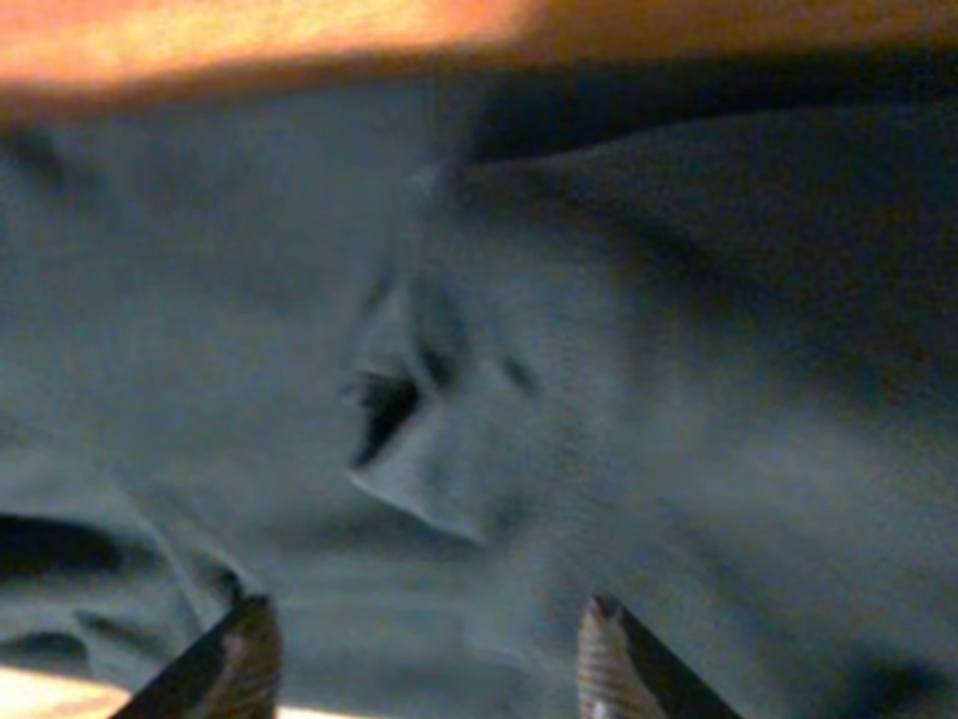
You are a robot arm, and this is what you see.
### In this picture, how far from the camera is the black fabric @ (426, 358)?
0.160 m

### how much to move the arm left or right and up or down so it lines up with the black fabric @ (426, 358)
0.002 m left / 0.012 m up

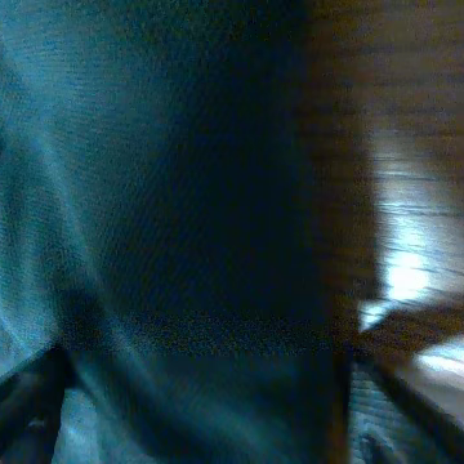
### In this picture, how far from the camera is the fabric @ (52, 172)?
0.086 m

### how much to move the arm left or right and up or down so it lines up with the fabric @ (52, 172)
0.031 m left / 0.046 m up

